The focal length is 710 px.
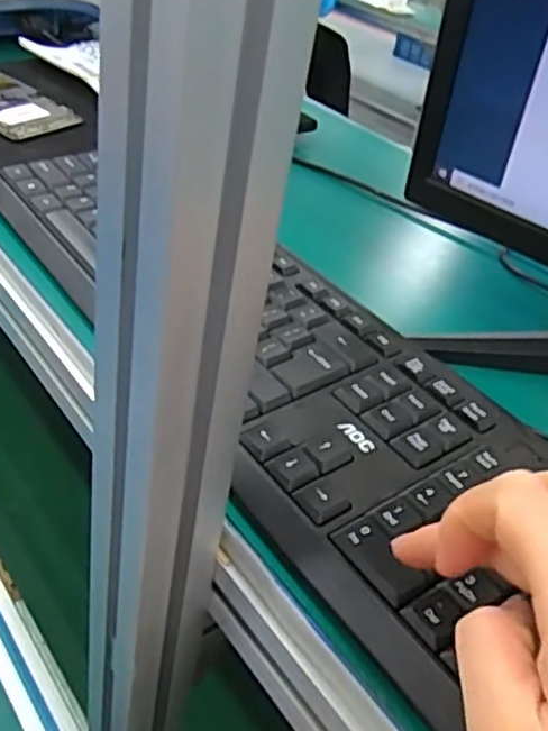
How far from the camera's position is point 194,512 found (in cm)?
27.7

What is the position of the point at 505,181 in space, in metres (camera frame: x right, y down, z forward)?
(0.126, -0.103, 0.398)

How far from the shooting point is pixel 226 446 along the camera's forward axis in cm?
26.3

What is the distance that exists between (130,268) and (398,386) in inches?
7.28

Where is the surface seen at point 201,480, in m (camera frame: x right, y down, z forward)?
(-0.028, 0.042, 0.264)

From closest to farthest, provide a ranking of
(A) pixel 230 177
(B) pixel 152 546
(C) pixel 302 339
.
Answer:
(A) pixel 230 177 → (B) pixel 152 546 → (C) pixel 302 339

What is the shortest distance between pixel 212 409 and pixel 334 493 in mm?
81

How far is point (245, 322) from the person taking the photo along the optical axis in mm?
230

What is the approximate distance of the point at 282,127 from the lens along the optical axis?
0.18 metres

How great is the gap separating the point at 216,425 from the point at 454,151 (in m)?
0.25

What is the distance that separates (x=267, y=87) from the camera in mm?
173

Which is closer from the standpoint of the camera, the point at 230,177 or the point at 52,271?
the point at 230,177

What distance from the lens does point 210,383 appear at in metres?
0.24

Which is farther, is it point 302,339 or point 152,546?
point 302,339

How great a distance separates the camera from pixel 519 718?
7.54 inches

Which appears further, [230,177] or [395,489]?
[395,489]

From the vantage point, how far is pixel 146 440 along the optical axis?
0.25m

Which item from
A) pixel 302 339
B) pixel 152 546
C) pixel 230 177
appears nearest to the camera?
pixel 230 177

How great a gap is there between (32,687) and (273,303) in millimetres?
462

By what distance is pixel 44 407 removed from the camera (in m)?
0.88

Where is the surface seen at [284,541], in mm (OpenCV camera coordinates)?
(3, 70, 293)

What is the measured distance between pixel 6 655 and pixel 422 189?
0.56 m

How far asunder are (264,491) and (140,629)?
0.281ft
